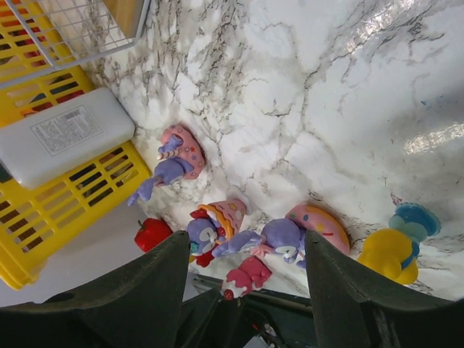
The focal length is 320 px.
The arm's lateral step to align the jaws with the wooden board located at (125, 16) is 110mm to the left.
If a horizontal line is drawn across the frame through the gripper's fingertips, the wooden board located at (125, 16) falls above it.
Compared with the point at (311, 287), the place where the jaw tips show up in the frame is higher.
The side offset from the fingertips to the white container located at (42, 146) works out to 267mm to the left.
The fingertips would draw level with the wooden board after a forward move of 218mm.
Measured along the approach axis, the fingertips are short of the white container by 222mm.
